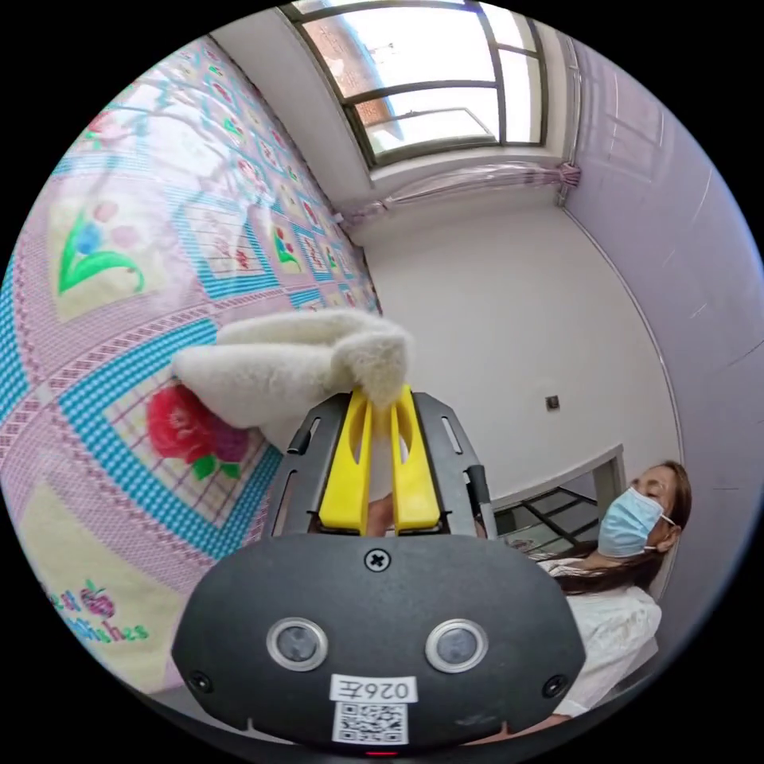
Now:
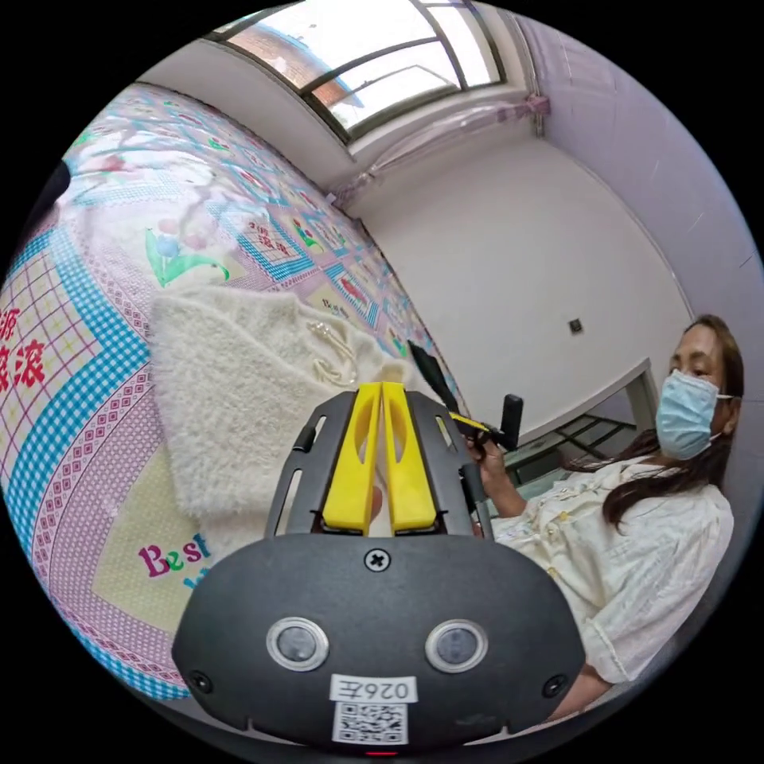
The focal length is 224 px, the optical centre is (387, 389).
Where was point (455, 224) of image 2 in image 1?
[454, 276]
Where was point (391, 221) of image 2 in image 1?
[391, 257]
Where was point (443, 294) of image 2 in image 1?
[427, 344]
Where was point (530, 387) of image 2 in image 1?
[495, 451]
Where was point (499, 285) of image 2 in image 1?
[484, 346]
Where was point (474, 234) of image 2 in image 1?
[470, 290]
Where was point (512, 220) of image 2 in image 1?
[510, 284]
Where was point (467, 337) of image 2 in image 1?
[442, 392]
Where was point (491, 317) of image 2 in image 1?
[469, 376]
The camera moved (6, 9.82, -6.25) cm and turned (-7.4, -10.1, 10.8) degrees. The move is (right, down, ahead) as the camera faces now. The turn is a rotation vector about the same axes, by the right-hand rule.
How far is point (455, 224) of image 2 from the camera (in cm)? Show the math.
Match in image 1: (454, 276)
Lens distortion: too large to triangulate
Depth by eye ≈ 137.7 cm
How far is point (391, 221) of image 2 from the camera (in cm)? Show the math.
Match in image 1: (391, 257)
Lens distortion: too large to triangulate
Depth by eye ≈ 156.8 cm
